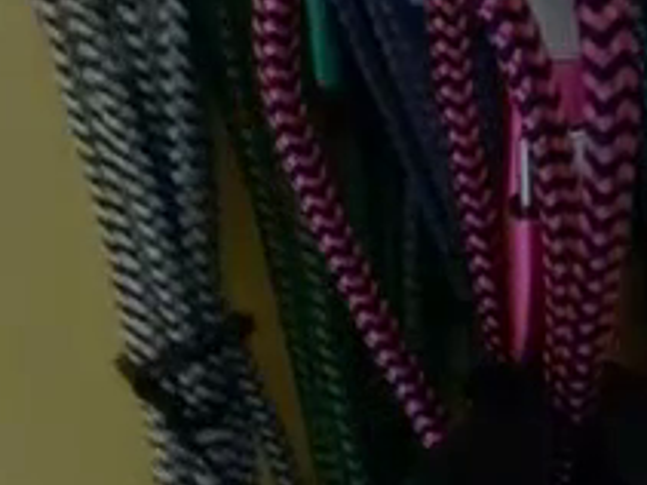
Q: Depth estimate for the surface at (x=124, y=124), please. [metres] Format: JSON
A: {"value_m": 0.118}
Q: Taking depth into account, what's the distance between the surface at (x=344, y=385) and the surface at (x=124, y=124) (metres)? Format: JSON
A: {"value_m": 0.040}
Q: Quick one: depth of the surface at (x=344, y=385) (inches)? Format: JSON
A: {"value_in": 4.8}
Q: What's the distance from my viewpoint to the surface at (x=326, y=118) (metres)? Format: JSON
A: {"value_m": 0.117}
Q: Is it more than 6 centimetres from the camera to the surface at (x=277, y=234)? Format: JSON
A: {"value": true}
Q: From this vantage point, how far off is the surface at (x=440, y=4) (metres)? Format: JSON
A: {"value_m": 0.101}
